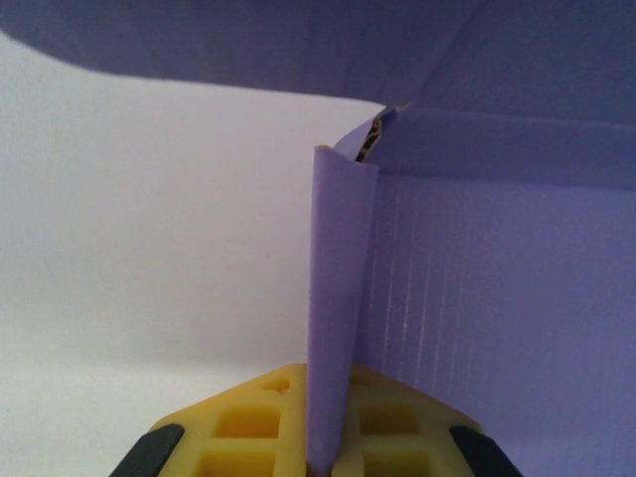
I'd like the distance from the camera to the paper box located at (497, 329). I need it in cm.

I'd say 12.5 cm.

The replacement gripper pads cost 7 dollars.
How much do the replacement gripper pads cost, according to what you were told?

The replacement gripper pads cost 7 dollars.

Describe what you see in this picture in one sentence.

Yellow gripper fingers with dark edges are closed around the side wall of an open purple box, against a plain whitish surface.

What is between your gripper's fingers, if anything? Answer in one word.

Box

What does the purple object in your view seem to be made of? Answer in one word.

Cardboard

